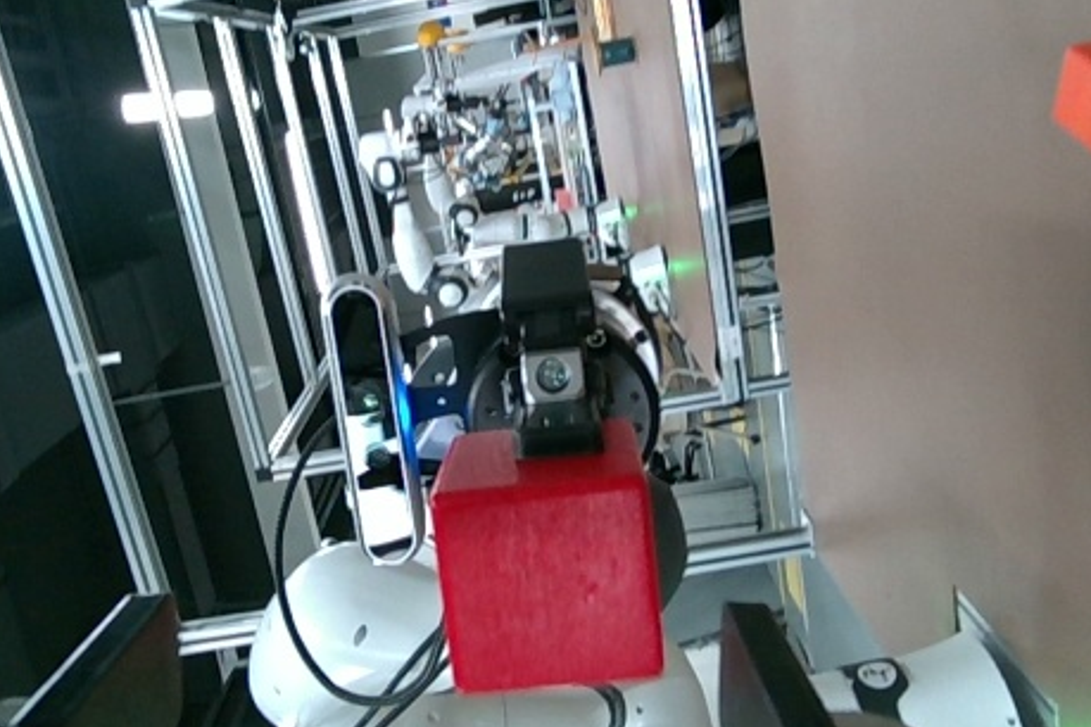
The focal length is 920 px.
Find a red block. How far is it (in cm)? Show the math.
Position in the image: (545, 540)
Edge pixels: (537, 458), (556, 686)
Size in pixels = √((556 − 537)² + (686 − 458)²) = 229 px
Actual size ≈ 5.5 cm
Depth = focal length × actual size ÷ size in pixels = 920 × 5.5 ÷ 229 = 22.1 cm
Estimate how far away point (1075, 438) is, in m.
0.707
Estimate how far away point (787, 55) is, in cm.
126.0
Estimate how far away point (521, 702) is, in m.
0.659
